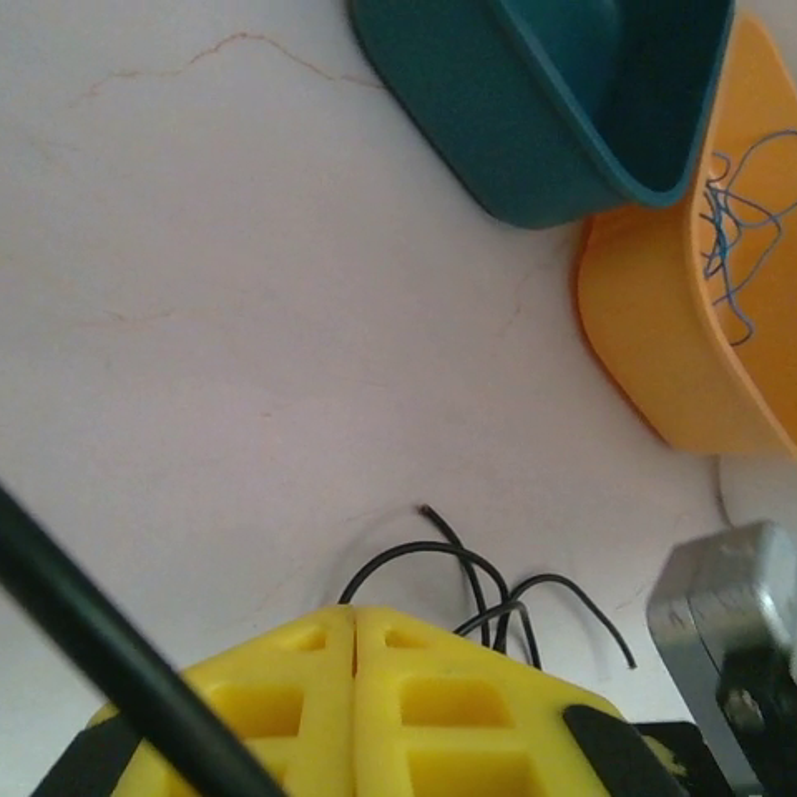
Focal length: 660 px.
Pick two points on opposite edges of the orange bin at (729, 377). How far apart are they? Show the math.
Real span ≈ 19.8 cm
Edge pixels: (695, 452), (725, 60)
Apparent span = √((725 - 695)² + (452 - 60)²) = 393 px
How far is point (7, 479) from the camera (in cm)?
15.4
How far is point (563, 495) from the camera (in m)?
0.293
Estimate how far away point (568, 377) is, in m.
0.309
